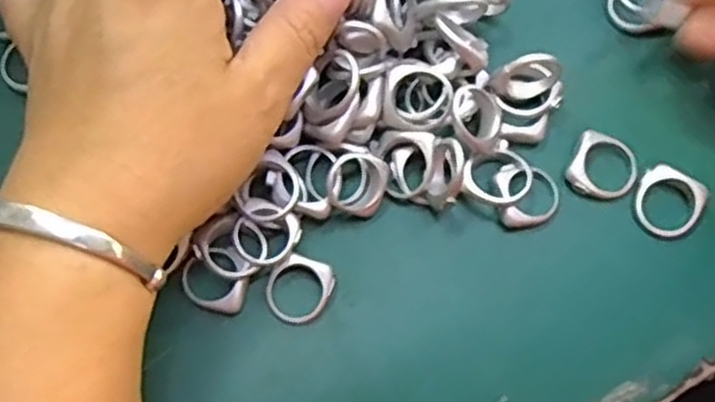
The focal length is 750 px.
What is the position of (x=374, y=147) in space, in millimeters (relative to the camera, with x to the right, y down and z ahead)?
(6, -18, 252)

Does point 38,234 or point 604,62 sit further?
point 604,62

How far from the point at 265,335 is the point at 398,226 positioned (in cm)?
5.6

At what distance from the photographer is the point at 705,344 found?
0.25m

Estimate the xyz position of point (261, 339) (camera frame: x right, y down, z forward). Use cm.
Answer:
(-3.0, 4.4, 23.4)

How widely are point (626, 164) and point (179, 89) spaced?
0.15 m

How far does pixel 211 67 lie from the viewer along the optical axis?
0.20 meters

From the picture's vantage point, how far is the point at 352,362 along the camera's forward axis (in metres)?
0.24

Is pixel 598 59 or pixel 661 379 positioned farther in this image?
pixel 598 59

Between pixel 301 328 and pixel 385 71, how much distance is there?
87mm

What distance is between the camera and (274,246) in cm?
24.1

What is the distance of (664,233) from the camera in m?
0.25

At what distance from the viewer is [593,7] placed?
279 mm

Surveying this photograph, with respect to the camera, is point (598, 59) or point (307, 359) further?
point (598, 59)

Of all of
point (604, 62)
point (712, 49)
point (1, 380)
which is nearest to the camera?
point (1, 380)

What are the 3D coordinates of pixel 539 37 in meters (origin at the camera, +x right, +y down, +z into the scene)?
(0.065, -0.058, 0.276)

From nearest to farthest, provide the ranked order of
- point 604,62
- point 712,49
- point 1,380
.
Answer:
point 1,380, point 712,49, point 604,62

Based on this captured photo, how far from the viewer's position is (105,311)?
0.18 metres

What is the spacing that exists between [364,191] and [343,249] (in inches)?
0.81

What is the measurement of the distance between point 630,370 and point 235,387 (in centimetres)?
12.4

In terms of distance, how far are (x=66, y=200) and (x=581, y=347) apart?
162 millimetres

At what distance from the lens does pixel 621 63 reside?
271 millimetres

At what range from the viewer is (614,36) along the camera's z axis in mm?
275
